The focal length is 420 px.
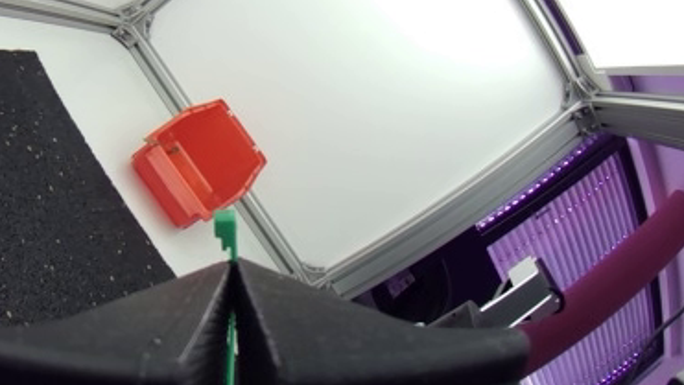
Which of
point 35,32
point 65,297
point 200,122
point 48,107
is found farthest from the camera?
point 200,122

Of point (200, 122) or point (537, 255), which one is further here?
point (537, 255)

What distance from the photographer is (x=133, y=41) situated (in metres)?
0.75

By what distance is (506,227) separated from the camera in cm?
263.4

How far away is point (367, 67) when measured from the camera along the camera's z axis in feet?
2.68

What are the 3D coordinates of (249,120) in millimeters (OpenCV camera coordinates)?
(-188, -149, 839)

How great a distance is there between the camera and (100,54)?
0.64 m

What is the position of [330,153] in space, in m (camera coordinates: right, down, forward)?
(-0.022, -0.079, 0.858)

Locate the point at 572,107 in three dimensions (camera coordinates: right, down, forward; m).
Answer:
(0.512, -0.163, 0.798)

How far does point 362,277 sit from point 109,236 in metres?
0.58

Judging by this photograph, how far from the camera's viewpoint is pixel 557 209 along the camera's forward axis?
2678mm

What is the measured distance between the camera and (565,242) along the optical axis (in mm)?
2741

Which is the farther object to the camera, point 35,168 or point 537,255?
point 537,255

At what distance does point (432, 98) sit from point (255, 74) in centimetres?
36.8

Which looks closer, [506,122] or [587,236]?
[506,122]

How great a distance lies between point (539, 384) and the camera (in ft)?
9.30

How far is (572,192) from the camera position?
2.65 metres

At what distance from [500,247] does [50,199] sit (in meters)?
2.78

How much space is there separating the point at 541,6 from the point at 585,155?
7.353 feet

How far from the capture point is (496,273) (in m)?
2.03

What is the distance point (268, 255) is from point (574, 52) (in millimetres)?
814

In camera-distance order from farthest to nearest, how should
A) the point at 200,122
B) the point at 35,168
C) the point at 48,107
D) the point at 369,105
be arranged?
1. the point at 369,105
2. the point at 200,122
3. the point at 48,107
4. the point at 35,168

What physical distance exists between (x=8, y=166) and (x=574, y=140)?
0.98 m
